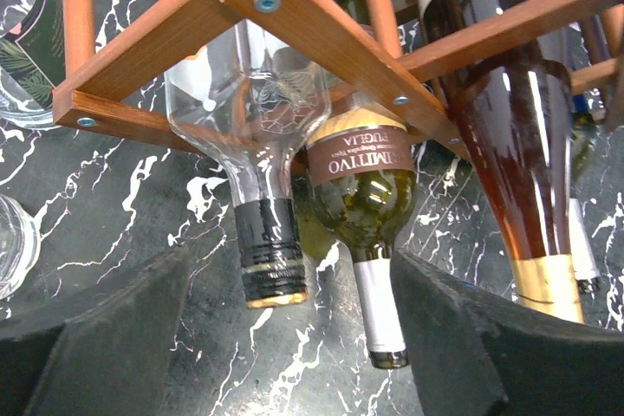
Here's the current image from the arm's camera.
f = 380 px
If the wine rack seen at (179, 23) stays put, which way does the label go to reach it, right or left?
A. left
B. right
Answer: A.
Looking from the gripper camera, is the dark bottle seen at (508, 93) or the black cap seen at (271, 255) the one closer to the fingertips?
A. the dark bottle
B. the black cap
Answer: B.
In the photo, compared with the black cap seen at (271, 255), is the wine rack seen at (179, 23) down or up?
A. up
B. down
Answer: A.
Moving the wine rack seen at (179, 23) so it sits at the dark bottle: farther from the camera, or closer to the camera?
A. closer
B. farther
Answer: B.
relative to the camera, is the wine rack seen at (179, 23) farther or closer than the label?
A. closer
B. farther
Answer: A.
